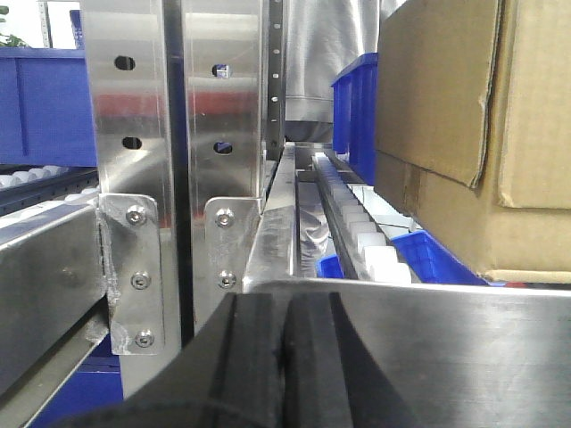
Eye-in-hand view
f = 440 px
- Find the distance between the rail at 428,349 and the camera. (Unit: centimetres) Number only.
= 17.4
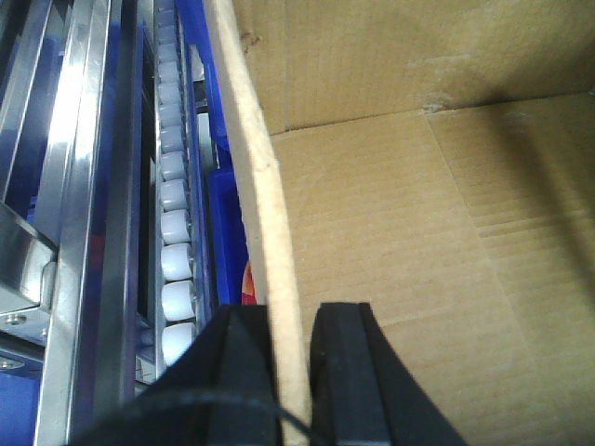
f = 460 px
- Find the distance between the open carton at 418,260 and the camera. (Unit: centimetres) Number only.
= 29.7
